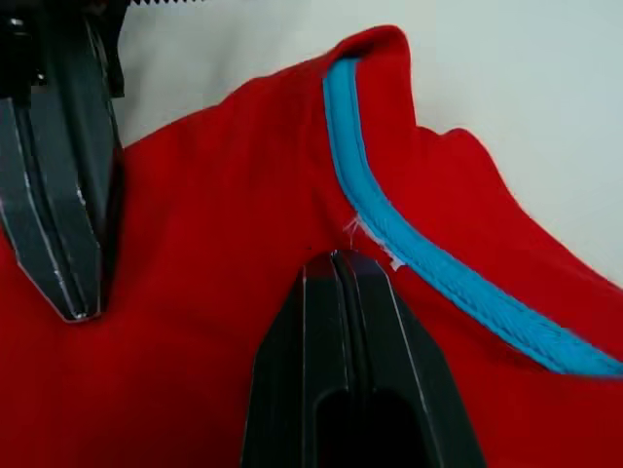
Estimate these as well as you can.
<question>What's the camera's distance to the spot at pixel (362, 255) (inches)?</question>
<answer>Around 3.3in.</answer>
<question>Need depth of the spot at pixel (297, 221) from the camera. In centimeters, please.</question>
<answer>10.5cm from the camera.</answer>
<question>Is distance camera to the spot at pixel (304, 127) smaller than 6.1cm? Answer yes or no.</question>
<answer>no</answer>
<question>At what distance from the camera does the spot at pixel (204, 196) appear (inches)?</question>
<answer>4.2in.</answer>
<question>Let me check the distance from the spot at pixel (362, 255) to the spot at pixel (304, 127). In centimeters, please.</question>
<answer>Around 4.6cm, point to point.</answer>
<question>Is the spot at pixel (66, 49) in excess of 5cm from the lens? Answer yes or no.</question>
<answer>yes</answer>
